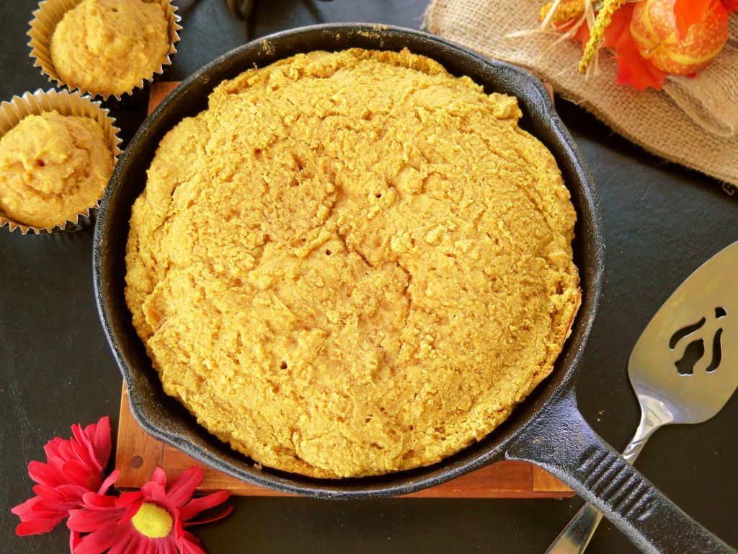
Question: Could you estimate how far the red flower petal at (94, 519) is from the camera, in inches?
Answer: 20.5 inches.

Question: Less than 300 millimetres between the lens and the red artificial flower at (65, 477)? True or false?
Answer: False.

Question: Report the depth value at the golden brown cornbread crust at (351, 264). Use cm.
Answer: 48.2 centimetres.

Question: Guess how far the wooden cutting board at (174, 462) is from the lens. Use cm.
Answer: 53.4 centimetres.

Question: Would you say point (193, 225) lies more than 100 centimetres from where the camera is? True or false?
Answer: False.

